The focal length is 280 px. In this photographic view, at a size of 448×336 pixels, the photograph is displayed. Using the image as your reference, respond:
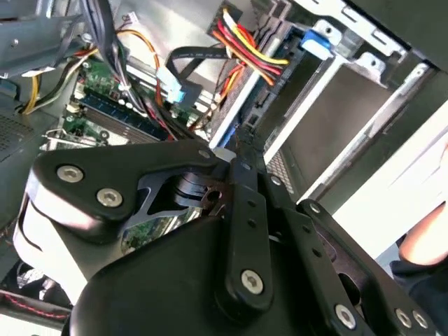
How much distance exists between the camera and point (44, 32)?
0.209 metres

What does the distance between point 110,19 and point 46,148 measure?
206 mm

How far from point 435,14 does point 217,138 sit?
143 millimetres

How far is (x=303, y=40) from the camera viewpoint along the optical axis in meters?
0.163

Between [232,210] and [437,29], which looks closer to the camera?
[232,210]

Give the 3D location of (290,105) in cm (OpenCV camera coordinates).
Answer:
(4.6, -4.1, 18.8)

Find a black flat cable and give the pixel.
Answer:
(199, 55)

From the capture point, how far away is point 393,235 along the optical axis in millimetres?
451

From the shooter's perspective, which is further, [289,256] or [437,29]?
[437,29]

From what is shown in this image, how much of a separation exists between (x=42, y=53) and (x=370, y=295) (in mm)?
263

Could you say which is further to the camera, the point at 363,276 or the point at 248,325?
the point at 363,276

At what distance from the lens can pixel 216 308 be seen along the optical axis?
0.201 feet

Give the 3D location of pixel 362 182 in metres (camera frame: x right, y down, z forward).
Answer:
(0.098, 0.011, 0.194)

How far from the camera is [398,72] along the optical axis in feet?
0.529

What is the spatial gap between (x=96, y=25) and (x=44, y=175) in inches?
6.95

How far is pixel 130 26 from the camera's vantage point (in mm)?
294

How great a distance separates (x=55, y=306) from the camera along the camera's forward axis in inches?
11.68

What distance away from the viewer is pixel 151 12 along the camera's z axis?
29.2 cm
